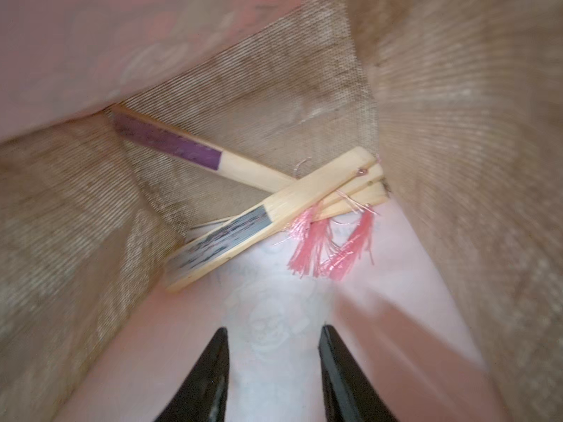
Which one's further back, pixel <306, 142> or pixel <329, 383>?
pixel <306, 142>
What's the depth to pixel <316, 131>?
17.9 centimetres
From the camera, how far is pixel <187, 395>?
6.3 centimetres
